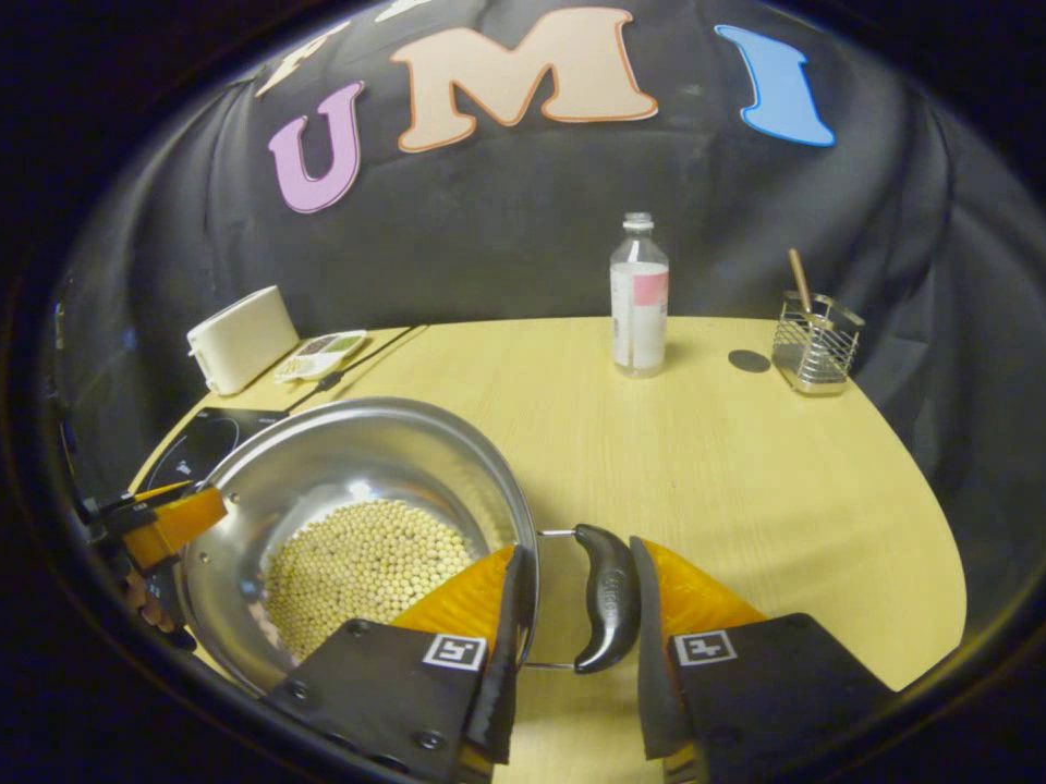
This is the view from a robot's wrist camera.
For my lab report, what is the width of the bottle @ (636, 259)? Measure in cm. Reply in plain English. To grasp the bottle @ (636, 259), the gripper must open about 6.0 centimetres.
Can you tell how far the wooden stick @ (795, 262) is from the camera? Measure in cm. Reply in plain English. The wooden stick @ (795, 262) lies at roughly 33.1 centimetres from the camera.
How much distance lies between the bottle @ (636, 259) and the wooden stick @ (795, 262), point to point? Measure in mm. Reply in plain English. The Euclidean distance from the bottle @ (636, 259) to the wooden stick @ (795, 262) measures 209 millimetres.
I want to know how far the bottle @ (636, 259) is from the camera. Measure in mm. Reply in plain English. From where the picture was taken, the bottle @ (636, 259) is about 323 millimetres away.
